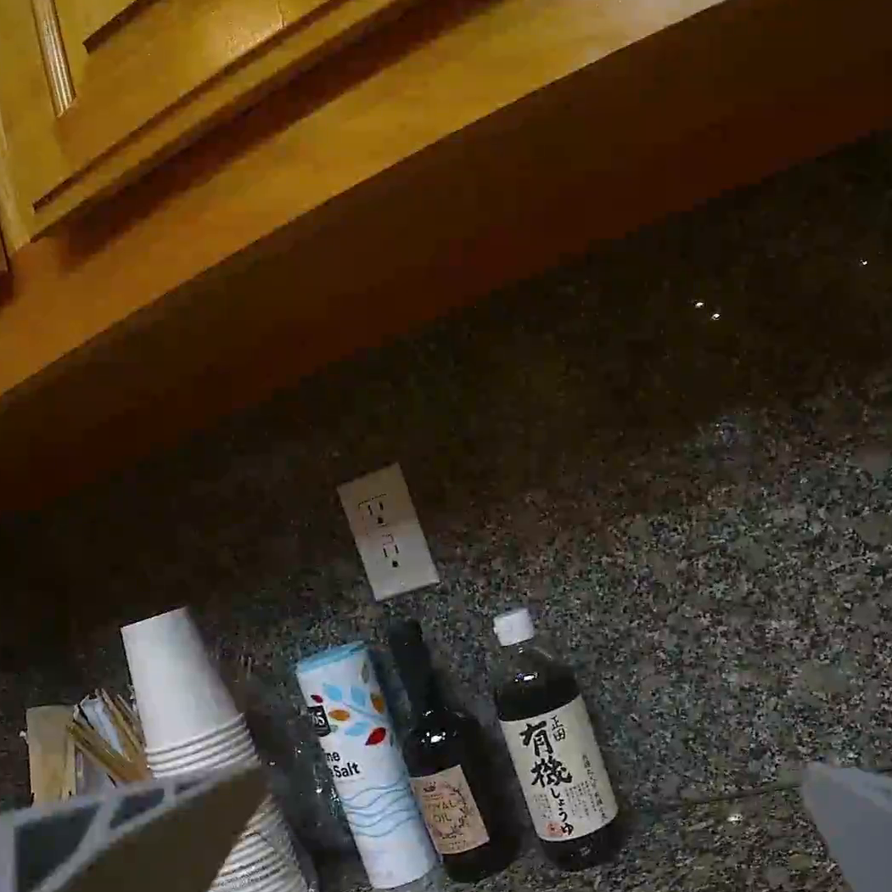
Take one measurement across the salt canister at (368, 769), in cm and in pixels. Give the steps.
Actual size: about 21.2 cm
Opposite edges: (325, 651), (410, 881)
Size in the image = sqrt((410 - 325)^2 + (881 - 651)^2) = 245 px
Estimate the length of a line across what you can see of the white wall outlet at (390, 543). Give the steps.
Actual size: about 11.0 cm
Opposite edges: (367, 474), (407, 591)
Size in the image = sqrt((407 - 367)^2 + (591 - 474)^2) = 124 px
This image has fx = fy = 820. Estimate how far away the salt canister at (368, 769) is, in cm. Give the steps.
Distance from the camera = focal length * actual size / size in the image = 820 * 21.2 / 245 = 71.0 cm
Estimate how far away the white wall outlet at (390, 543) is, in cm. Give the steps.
Distance from the camera = focal length * actual size / size in the image = 820 * 11.0 / 124 = 72.7 cm
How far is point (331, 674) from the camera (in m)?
0.701
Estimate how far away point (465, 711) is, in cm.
69.2
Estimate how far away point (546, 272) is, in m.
0.645
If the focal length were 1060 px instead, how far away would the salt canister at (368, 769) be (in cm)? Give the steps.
Distance from the camera = focal length * actual size / size in the image = 1060 * 21.2 / 245 = 91.7 cm
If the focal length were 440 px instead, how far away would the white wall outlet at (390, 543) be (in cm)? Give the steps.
Distance from the camera = focal length * actual size / size in the image = 440 * 11.0 / 124 = 39.0 cm
